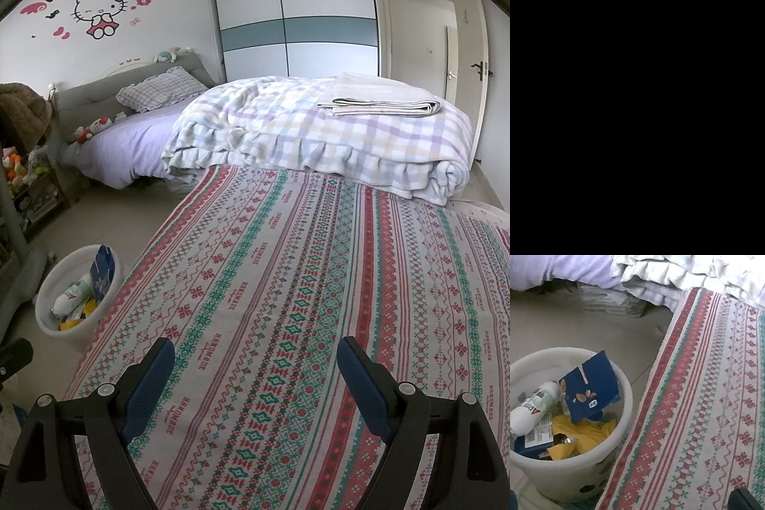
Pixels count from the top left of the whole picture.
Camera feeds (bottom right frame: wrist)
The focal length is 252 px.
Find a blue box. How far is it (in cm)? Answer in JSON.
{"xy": [589, 386], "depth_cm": 32.1}
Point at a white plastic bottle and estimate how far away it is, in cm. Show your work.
Pixel: (532, 415)
Opposite edges: (524, 400), (542, 418)
Apparent size = sqrt((542 - 524)^2 + (418 - 400)^2) = 25 px
Real size ≈ 3.4 cm
Depth = focal length * real size / apparent size = 252 * 3.4 / 25 = 34.3 cm
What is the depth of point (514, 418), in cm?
30.0
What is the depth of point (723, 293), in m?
0.43
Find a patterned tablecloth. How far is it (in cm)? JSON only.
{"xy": [755, 450], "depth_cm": 24.2}
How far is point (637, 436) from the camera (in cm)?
26.6
